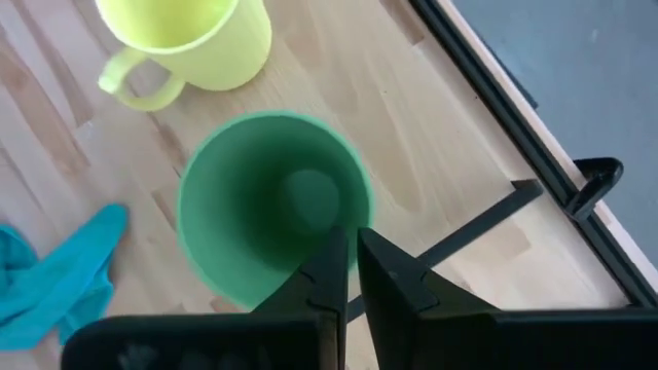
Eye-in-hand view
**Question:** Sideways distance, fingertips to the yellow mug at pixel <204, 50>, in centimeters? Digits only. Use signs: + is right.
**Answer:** -8.1

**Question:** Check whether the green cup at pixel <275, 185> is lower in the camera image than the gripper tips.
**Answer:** no

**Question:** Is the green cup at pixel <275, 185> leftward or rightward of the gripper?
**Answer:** left

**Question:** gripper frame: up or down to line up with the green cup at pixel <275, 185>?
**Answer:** down

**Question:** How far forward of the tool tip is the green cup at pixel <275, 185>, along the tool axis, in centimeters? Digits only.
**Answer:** 11.5

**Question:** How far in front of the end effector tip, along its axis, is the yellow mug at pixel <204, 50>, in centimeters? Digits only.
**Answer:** 10.9

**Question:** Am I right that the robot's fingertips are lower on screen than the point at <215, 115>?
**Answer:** yes

